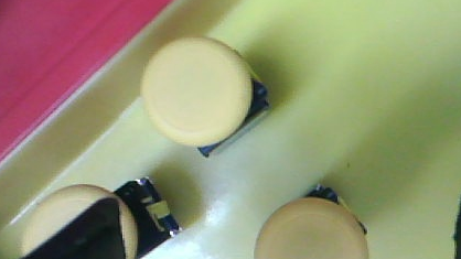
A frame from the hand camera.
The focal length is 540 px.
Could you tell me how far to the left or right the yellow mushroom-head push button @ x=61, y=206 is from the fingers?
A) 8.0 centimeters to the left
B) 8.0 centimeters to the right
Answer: A)
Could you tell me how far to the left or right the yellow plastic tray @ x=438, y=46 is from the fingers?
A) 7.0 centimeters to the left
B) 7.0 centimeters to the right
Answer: B)
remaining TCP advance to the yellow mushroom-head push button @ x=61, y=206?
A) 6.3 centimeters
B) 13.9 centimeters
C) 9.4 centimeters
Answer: A)
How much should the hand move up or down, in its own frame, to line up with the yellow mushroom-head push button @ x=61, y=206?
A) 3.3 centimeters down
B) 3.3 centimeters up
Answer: A)
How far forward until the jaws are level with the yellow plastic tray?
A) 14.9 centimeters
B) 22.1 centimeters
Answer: A)
